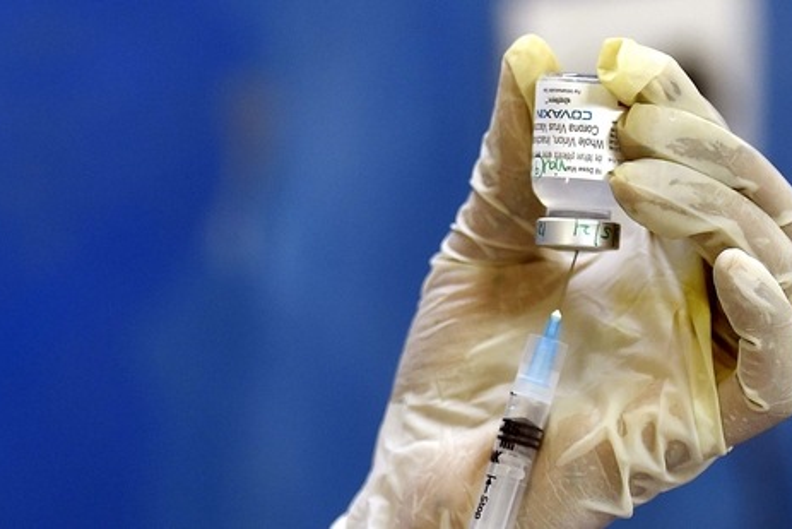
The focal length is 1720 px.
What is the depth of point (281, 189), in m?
0.570
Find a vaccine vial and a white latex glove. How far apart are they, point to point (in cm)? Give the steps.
Vaccine vial: pixel (575, 161), depth ≈ 39.1 cm
White latex glove: pixel (621, 317), depth ≈ 43.7 cm
Gap across the image ≈ 4.0 cm
Depth gap = 43.7 - 39.1 = 4.6 cm
Straight-line distance = √(gap across the image² + depth gap²) = √(4.0² + 4.6²) = 6.1 cm
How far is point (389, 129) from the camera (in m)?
0.568
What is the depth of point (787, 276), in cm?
40.9
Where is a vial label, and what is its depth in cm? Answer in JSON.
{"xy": [573, 129], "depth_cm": 39.1}
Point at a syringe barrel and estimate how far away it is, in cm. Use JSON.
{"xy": [510, 463], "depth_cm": 42.5}
